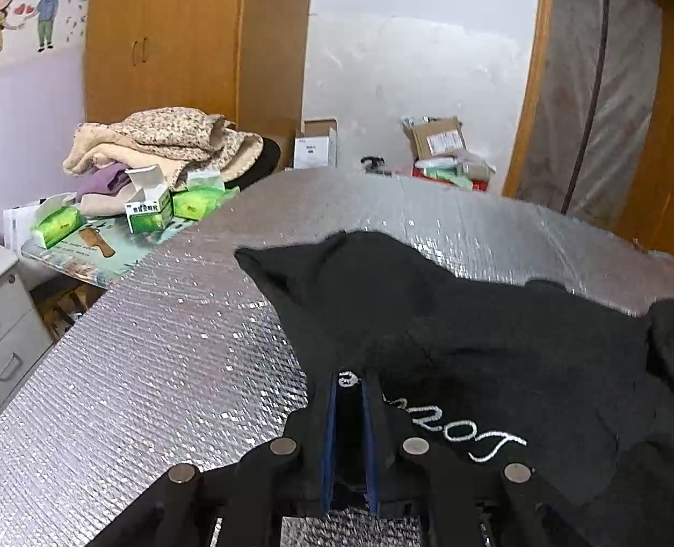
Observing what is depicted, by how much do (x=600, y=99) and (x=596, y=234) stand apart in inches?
52.88

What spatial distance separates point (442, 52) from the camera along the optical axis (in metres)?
1.088

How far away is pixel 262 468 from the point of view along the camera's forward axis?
66 millimetres

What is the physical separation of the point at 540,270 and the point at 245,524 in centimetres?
39.0

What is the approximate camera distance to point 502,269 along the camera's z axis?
33.0 centimetres

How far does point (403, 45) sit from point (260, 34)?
60.4 centimetres

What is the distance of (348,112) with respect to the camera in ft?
4.413

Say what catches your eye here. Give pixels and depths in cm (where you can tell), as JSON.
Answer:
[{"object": "black garment", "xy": [487, 337]}, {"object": "silver quilted table", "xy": [149, 348], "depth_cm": 22.1}]

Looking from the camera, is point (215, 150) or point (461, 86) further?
point (461, 86)

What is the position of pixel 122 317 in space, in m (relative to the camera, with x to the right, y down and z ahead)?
(-0.191, 0.036, 0.247)

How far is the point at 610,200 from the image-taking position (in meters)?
1.345

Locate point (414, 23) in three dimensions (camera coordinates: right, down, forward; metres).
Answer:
(0.303, -1.042, 1.052)

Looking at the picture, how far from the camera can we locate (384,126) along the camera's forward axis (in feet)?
4.374

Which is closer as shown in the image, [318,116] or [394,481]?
[394,481]

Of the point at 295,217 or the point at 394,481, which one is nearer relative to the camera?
the point at 394,481

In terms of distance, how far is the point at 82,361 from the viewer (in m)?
0.201

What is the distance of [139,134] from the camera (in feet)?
2.216

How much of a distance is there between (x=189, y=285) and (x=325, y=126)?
126.8cm
